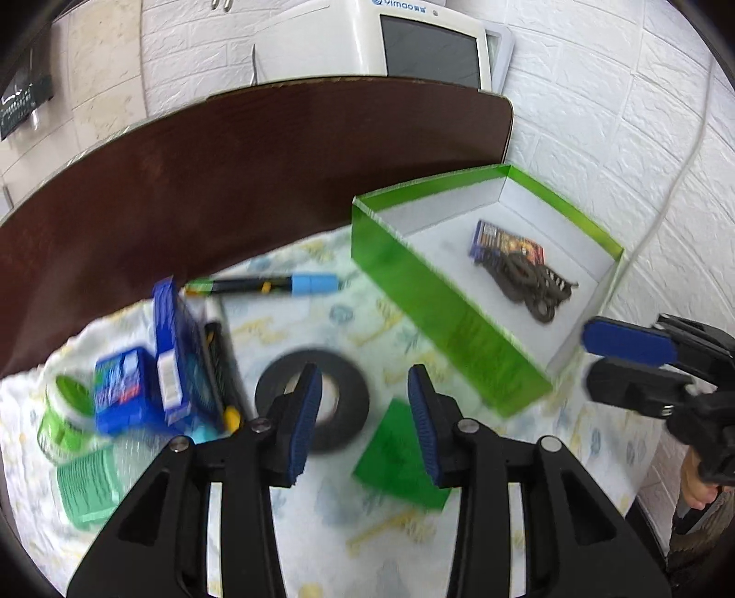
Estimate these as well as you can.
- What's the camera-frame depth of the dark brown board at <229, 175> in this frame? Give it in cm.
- 17.8 centimetres
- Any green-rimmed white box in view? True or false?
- true
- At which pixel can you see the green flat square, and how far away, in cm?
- <399, 465>, 13.6 centimetres
